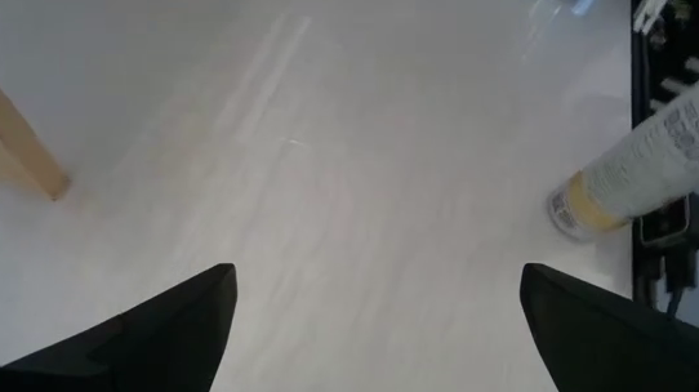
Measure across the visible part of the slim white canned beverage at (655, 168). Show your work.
Physical span: about 5.5 cm
Edge pixels: (636, 128), (671, 200)
Span in pixels = sqrt((671 - 636)^2 + (200 - 128)^2) = 80 px
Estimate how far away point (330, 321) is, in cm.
30.0
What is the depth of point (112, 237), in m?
0.297
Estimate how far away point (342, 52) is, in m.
0.417
